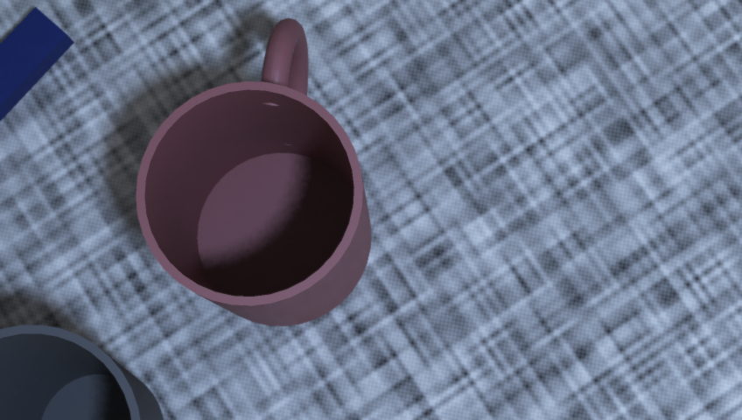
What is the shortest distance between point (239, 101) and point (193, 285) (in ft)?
0.227

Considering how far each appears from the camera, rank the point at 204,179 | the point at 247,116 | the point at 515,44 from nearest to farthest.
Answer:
the point at 247,116, the point at 204,179, the point at 515,44

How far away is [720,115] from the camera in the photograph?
526 millimetres

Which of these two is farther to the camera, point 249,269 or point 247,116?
point 249,269

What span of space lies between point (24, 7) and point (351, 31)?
146 mm

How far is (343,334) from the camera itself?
1.693 ft

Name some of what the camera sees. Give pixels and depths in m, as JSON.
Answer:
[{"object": "mug", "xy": [258, 194], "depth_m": 0.522}]

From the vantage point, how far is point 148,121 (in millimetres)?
533

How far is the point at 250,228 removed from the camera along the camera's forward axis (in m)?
0.520

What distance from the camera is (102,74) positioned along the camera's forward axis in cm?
53.7

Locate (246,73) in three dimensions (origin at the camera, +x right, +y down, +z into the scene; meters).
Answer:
(-0.055, -0.060, 0.535)

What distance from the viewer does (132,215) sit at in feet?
1.727

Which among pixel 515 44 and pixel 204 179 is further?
pixel 515 44

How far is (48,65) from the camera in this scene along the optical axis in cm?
53.4

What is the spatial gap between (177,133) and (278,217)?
101mm

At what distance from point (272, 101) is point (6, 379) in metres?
0.148

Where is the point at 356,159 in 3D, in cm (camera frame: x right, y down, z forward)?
(-0.5, -1.7, 41.4)

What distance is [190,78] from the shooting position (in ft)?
1.756
